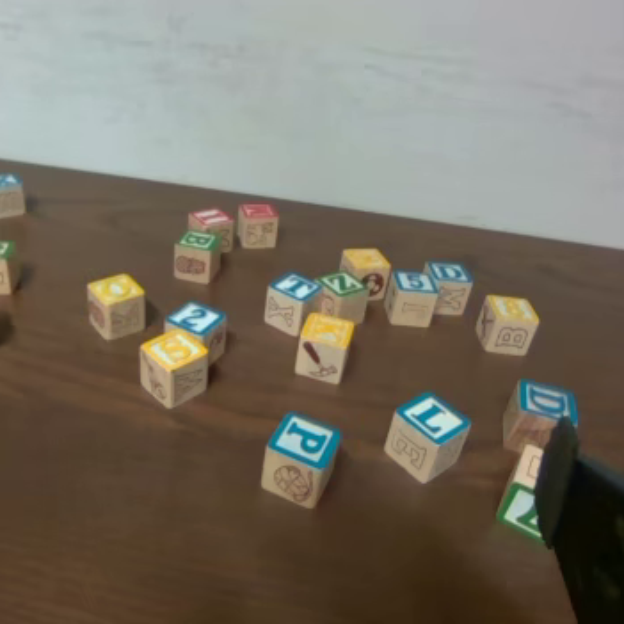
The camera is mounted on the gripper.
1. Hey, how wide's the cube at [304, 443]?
0.033 m
